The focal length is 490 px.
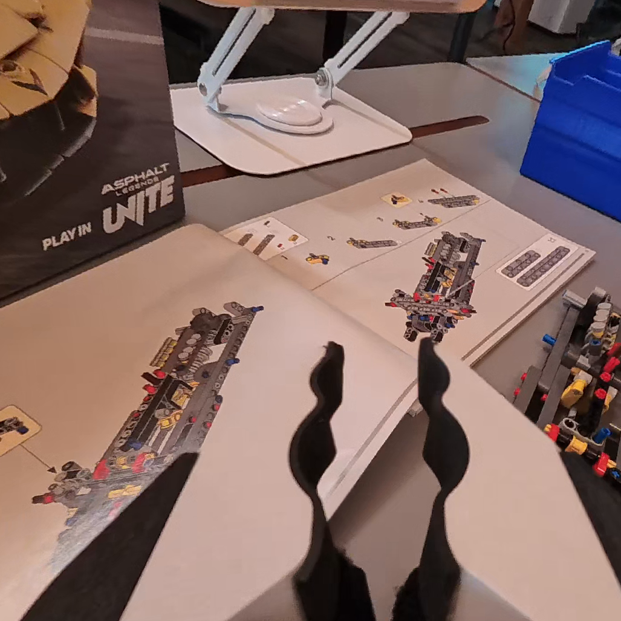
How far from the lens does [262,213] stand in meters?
0.402

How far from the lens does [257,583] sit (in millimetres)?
65

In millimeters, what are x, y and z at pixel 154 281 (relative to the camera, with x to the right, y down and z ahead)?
(-86, -12, 307)

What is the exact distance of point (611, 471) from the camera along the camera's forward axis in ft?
0.687

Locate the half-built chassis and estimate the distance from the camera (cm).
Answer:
(588,378), 25.5 cm

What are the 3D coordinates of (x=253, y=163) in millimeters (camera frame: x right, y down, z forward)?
(-42, -115, 453)

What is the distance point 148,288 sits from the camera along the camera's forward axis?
30.3cm

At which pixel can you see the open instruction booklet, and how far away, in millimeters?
[158, 353], 268 millimeters

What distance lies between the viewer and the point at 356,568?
18.9 centimetres

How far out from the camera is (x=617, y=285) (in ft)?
1.277

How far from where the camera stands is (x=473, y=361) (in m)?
0.291

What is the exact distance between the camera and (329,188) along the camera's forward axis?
447 millimetres

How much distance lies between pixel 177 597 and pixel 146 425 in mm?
179
